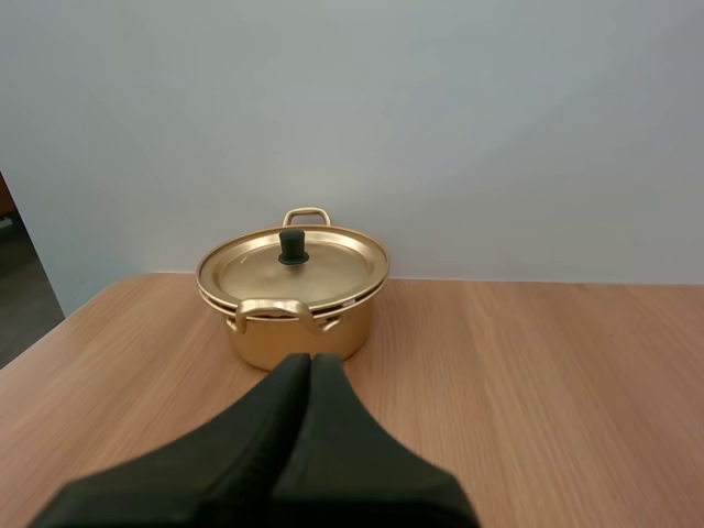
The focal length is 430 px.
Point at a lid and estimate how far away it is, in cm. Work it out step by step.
Location: (323, 266)
Opposite edges: (204, 259), (387, 259)
Span in the image = 387 - 204 = 183 px
Physical span ≈ 16.4 cm
Distance from the camera = focal length · physical span / span in the image = 430 · 16.4 / 183 = 38.5 cm
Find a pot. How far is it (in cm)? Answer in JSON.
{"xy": [294, 288], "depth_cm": 33.2}
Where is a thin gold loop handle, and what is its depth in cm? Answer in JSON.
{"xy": [301, 211], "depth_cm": 46.2}
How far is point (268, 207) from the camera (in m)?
0.489
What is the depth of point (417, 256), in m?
0.500
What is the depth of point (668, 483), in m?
0.259
